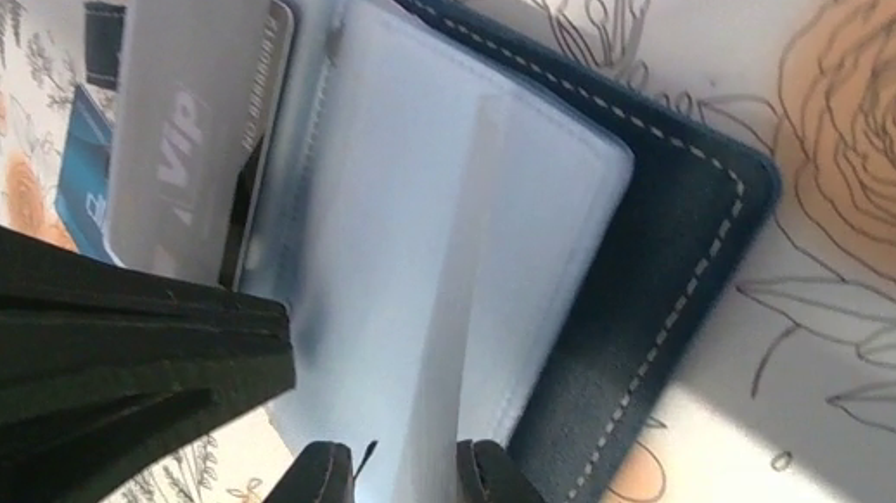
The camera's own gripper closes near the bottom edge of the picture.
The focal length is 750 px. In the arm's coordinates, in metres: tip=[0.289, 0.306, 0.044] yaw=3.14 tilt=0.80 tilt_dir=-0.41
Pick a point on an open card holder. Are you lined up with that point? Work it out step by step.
Open card holder: pixel (682, 261)
Spot straight below the gripper: (532, 417)
Error right in the picture ≈ 0.021 m
Error up in the picture ≈ 0.026 m
Picture right, in the arm's axes = (cos(yaw), sin(yaw)) = (cos(3.14), sin(3.14)) = (-1.000, 0.002)
Picture up, in the arm's axes = (-sin(yaw), cos(yaw)) = (-0.002, -1.000)
Move = error right × picture right + error up × picture up = 0.021 × (-1.000, 0.002) + 0.026 × (-0.002, -1.000) = (-0.021, -0.026) m
Goal = tip + move = (0.289, 0.306) + (-0.021, -0.026) = (0.268, 0.280) m
Distance to move = √((-0.021)² + (-0.026)²) = 0.033 m
Lined up (within 0.02 m)? 0.033 ≥ 0.02, so no
